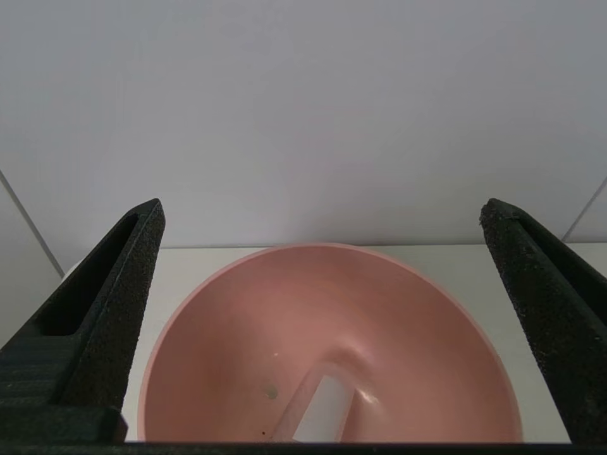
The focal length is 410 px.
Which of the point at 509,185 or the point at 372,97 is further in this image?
the point at 509,185

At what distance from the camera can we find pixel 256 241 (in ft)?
1.03

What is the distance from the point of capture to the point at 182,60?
204mm

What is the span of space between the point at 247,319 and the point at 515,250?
15.4 centimetres

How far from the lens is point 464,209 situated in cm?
30.6

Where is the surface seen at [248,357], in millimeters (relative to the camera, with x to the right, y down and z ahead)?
(-31, 72, 227)

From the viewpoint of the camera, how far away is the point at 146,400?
15.8 centimetres

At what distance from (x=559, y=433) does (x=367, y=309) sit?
0.13 meters

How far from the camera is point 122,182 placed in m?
0.26

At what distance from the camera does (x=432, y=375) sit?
0.20 metres

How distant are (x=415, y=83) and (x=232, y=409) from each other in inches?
7.94

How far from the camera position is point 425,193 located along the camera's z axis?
29.0cm

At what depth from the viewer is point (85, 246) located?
30.0cm

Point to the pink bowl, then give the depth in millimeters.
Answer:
[325, 342], 241 millimeters

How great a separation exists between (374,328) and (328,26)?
0.532ft

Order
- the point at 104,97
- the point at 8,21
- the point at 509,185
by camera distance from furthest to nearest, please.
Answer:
the point at 509,185
the point at 104,97
the point at 8,21

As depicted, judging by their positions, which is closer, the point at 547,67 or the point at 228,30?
the point at 228,30

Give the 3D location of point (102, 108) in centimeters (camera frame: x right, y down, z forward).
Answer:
(-11.1, -6.6, 21.9)
